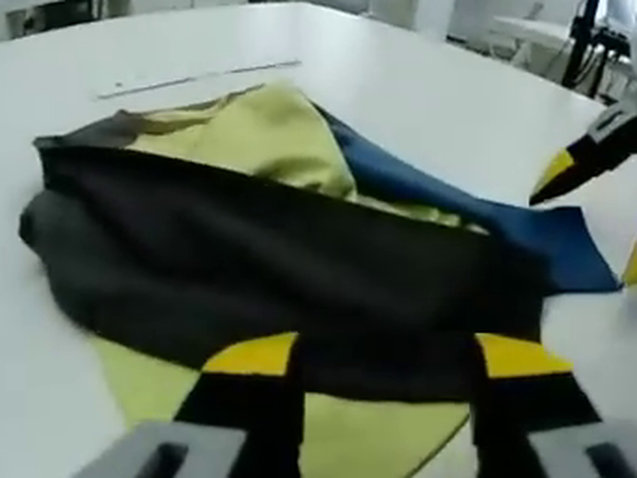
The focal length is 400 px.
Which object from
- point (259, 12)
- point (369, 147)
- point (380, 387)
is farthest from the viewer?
point (259, 12)

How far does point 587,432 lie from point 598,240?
0.810 ft

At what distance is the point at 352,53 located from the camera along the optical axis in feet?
1.940

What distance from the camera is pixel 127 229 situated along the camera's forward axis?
197 millimetres

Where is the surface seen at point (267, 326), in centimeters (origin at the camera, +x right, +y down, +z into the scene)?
(-2.3, 3.9, 17.0)

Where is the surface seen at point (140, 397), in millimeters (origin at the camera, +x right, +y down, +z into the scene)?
(-77, 69, 146)

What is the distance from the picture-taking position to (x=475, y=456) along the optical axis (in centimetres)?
13.4

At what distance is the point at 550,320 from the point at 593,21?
87.7cm

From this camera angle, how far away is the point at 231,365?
101 millimetres

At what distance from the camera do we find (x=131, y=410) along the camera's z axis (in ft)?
0.462

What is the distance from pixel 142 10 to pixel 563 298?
2426 millimetres

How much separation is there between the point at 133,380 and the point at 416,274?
0.457ft

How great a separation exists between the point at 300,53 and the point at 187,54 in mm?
180

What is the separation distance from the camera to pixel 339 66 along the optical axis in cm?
52.7

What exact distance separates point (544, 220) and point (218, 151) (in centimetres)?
23.2

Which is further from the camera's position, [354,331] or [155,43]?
[155,43]

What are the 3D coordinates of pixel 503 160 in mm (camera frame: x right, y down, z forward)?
(175, -72, 338)

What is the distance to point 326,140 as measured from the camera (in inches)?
9.25

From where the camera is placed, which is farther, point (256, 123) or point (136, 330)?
point (256, 123)

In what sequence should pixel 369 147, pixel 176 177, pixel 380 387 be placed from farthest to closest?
1. pixel 369 147
2. pixel 176 177
3. pixel 380 387

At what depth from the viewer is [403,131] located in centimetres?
37.0

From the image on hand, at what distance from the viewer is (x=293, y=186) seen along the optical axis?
20.3 cm

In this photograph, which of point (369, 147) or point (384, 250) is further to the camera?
point (369, 147)
